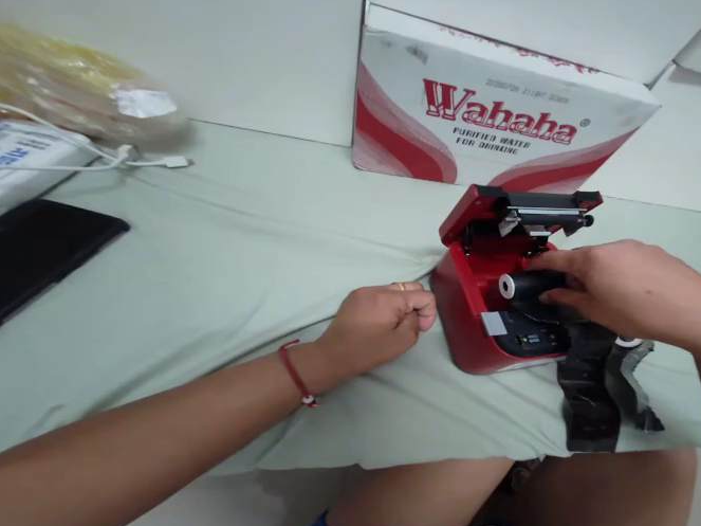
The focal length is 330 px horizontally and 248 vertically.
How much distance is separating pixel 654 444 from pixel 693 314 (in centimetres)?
25.3

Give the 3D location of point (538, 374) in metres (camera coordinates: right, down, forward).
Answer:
(0.186, 0.149, 0.291)

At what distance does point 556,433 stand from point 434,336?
167 millimetres

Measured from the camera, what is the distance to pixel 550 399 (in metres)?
0.27

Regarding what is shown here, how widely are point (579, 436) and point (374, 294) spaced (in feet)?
0.85

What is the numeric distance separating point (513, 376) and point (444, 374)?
2.83 inches

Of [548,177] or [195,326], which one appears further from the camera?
[548,177]

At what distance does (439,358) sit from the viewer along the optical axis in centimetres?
30.1

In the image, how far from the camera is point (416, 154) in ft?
1.47

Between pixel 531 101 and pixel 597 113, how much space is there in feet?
0.27

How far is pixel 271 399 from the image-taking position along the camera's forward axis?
9.35 inches

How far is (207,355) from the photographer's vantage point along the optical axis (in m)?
0.31

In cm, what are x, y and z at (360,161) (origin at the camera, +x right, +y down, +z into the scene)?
(1.7, -17.3, 47.4)

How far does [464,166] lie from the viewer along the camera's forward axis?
0.46 meters

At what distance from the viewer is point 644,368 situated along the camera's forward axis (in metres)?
0.29

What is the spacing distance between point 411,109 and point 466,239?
218mm

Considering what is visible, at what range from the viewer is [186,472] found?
0.23 m

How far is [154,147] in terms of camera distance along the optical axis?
46.8 centimetres

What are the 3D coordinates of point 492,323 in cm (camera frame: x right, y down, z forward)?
(10.3, 5.8, 22.7)
